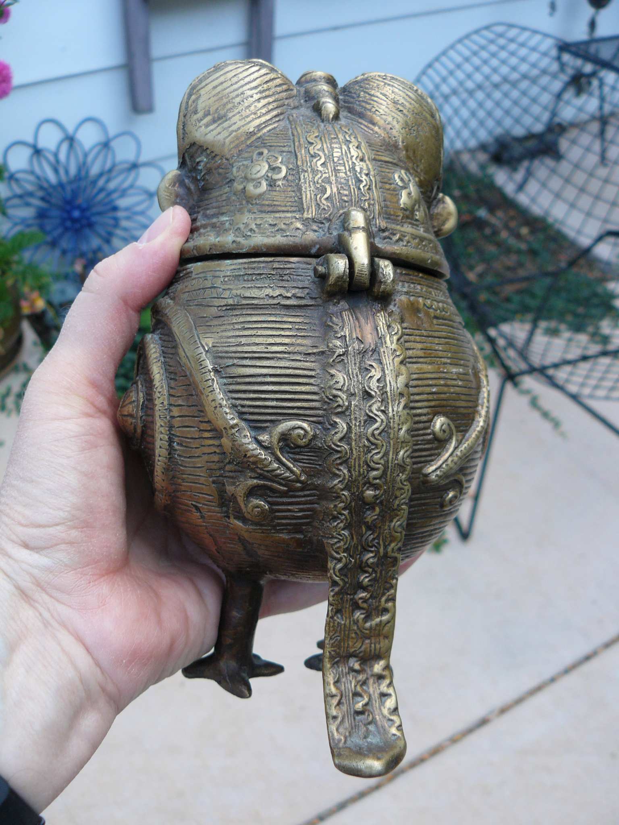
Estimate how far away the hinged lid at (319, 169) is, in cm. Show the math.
Endpoints: (159, 203), (450, 203)
Actual size ≈ 9.5 cm
Size in pixels = 450 - 159 = 291 px
Focal length ≈ 860 px
Depth = focal length · actual size / size in pixels = 860 · 9.5 / 291 = 28.1 cm
